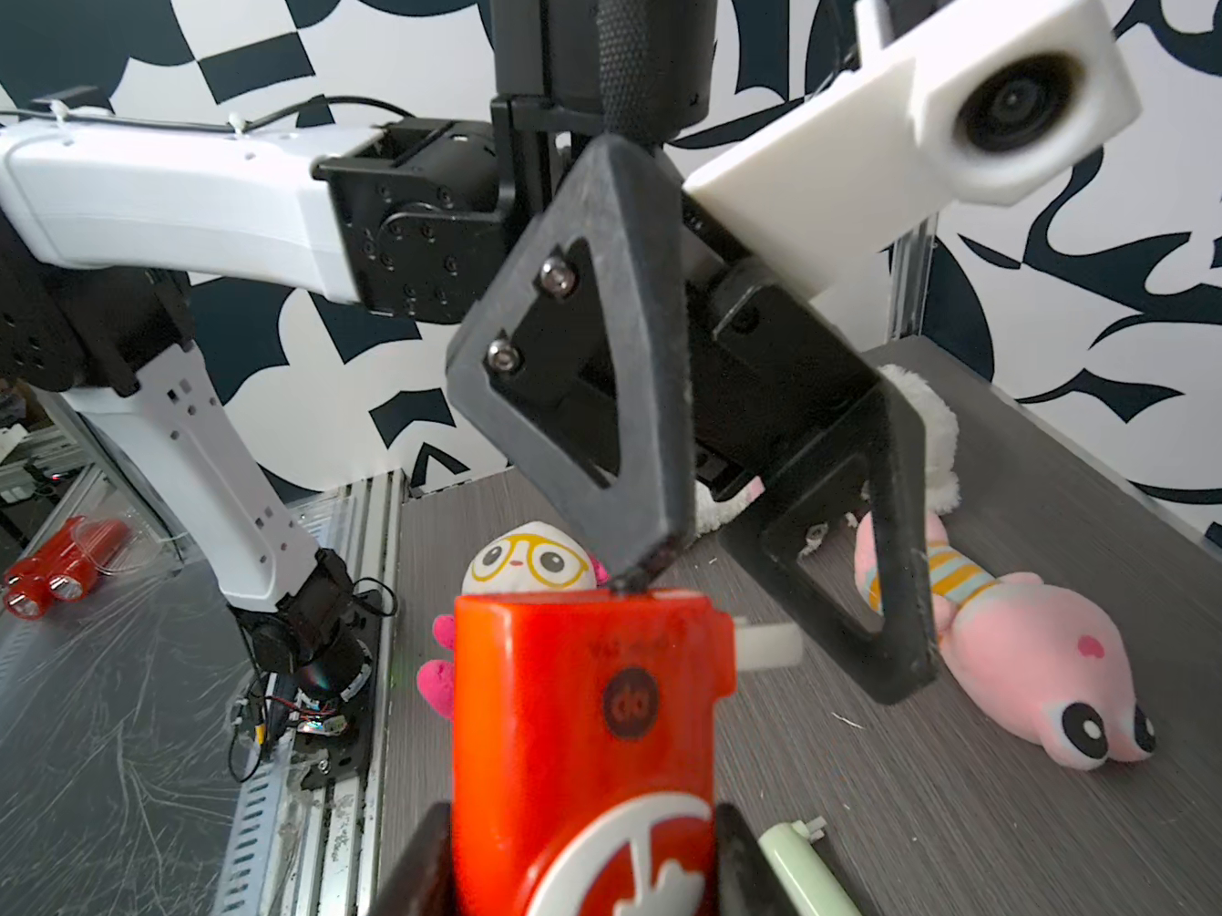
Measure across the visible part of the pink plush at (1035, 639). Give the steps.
Real size ≈ 9.4 cm
Edges: (988, 715), (1068, 589)
Apparent size = sqrt((1068 - 988)^2 + (715 - 589)^2) = 149 px
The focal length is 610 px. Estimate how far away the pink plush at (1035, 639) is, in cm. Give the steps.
Distance = focal length * real size / apparent size = 610 * 9.4 / 149 = 38.5 cm
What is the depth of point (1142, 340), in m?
0.541
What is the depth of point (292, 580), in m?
0.487
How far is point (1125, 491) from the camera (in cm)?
58.0
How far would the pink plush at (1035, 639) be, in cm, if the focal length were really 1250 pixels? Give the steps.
Distance = focal length * real size / apparent size = 1250 * 9.4 / 149 = 78.9 cm
